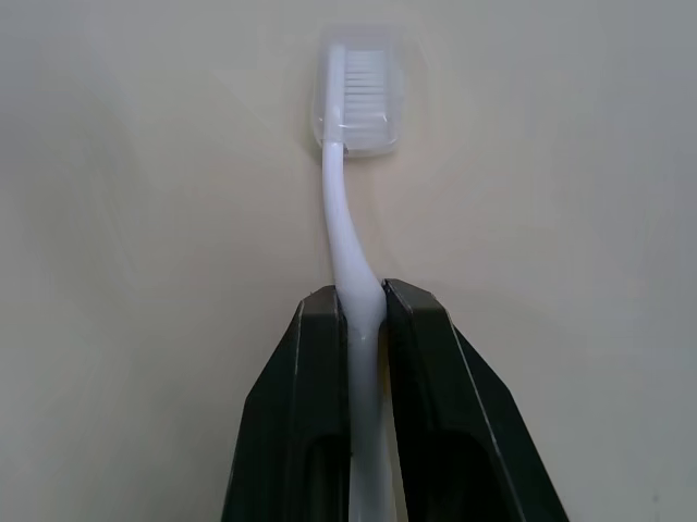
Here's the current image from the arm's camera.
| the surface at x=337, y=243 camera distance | 9.7 centimetres |
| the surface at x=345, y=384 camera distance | 6.6 centimetres |
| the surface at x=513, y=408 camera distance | 6.2 centimetres |
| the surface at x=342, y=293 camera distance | 9.1 centimetres |
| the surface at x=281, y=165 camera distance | 12.1 centimetres |
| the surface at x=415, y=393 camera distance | 6.5 centimetres |
